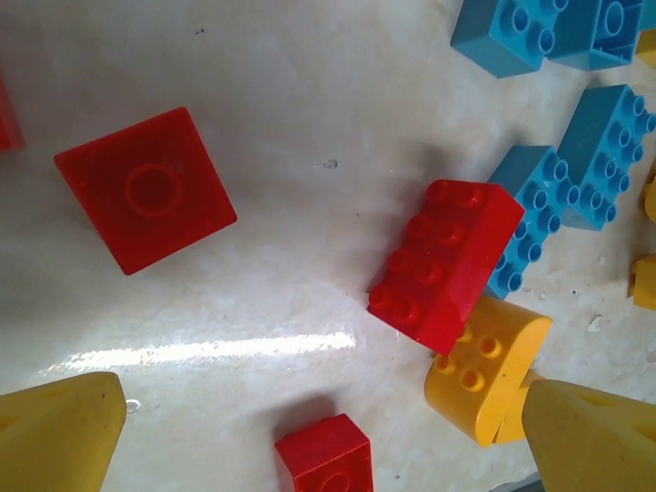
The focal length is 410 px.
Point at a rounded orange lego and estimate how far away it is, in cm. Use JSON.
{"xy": [487, 369], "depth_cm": 17.0}
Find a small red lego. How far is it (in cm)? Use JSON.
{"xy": [326, 461], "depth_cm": 14.3}
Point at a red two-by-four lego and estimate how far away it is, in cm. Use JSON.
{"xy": [446, 261], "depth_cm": 14.6}
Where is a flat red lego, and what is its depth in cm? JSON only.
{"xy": [146, 190], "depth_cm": 9.9}
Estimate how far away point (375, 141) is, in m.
0.15
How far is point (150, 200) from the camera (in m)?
0.10
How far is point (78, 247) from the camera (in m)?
0.11
